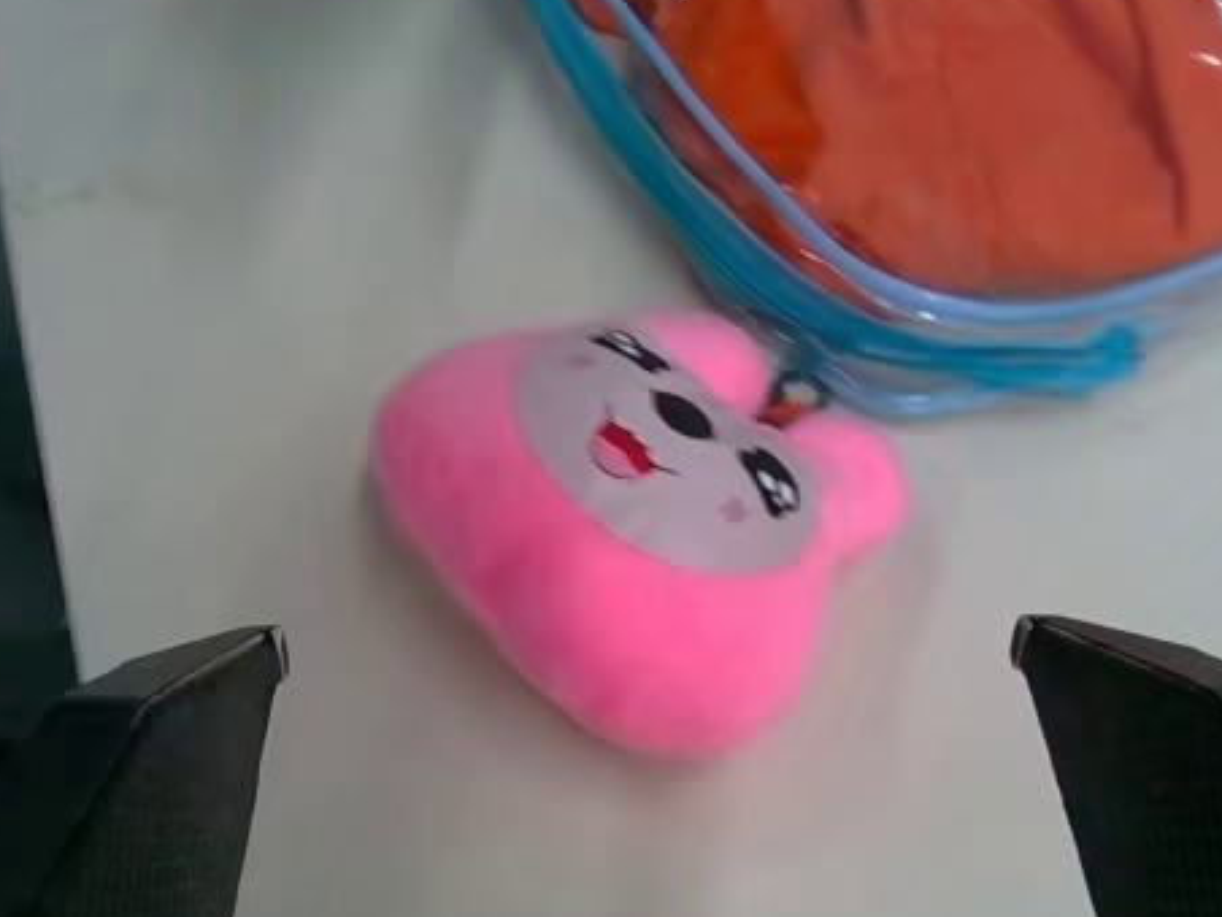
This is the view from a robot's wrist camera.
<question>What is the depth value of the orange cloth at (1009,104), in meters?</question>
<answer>Measured from the camera, the orange cloth at (1009,104) is 0.266 meters away.</answer>
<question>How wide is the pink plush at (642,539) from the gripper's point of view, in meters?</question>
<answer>The width of the pink plush at (642,539) is 0.084 meters.</answer>
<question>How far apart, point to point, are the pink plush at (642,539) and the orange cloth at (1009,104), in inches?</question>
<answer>In the real scene, the pink plush at (642,539) and the orange cloth at (1009,104) are separated by 6.8 inches, point to point.</answer>
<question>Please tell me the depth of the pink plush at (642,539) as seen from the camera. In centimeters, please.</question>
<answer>The estimated depth of the pink plush at (642,539) from the camera is 17.4 centimeters.</answer>
